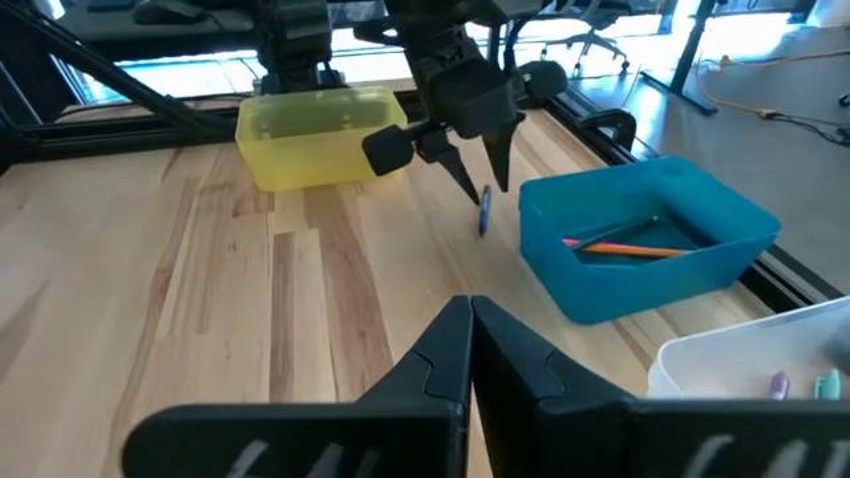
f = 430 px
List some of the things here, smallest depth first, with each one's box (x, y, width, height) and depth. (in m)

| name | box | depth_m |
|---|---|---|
| white plastic bin | [648, 297, 202, 101] | 0.284 |
| purple marker | [768, 370, 22, 30] | 0.293 |
| teal plastic bin | [519, 158, 262, 166] | 0.387 |
| orange pencil | [563, 239, 125, 19] | 0.404 |

